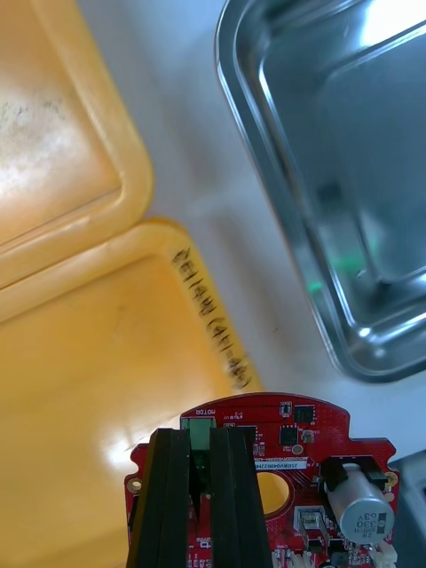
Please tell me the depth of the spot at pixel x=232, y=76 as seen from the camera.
The camera is 19.6 centimeters from the spot at pixel x=232, y=76.
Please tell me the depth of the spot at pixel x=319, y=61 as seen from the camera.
The camera is 20.2 centimeters from the spot at pixel x=319, y=61.
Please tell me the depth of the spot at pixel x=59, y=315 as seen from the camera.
The camera is 24.5 centimeters from the spot at pixel x=59, y=315.
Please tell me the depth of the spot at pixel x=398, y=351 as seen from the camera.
The camera is 25.0 centimeters from the spot at pixel x=398, y=351.
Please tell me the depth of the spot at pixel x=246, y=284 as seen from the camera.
The camera is 24.7 centimeters from the spot at pixel x=246, y=284.
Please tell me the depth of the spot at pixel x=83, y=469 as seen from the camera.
The camera is 28.8 centimeters from the spot at pixel x=83, y=469.
